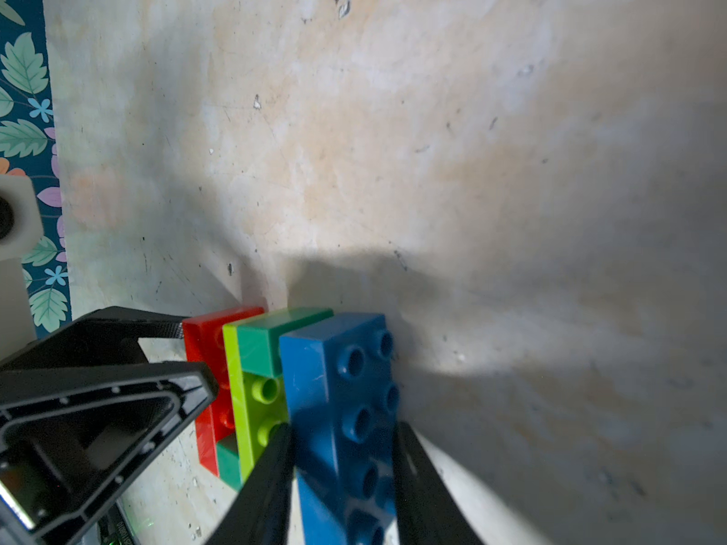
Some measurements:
> Vertically, in the gripper's view, how far is the blue brick at (341, 388) from the jaws' center line?
up 0.024m
> Robot: what's my move to the green brick at (259, 332) in my own frame, on all axes?
left 0.025m, up 0.027m, forward 0.014m
> distance left right from fingers to the blue brick at (341, 388)?
right 0.001m
